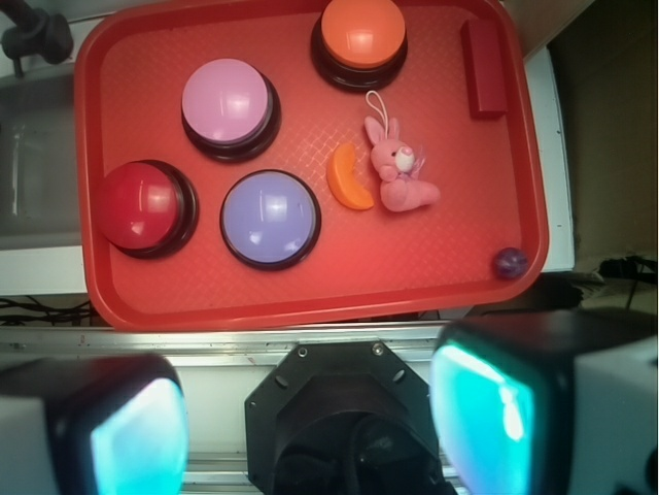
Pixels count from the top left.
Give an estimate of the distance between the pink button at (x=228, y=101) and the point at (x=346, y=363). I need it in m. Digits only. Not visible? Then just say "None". 0.231
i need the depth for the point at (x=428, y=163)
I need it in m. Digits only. 0.303
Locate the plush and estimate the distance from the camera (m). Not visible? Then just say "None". (x=400, y=165), 0.269 metres
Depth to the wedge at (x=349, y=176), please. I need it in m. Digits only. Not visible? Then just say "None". 0.290
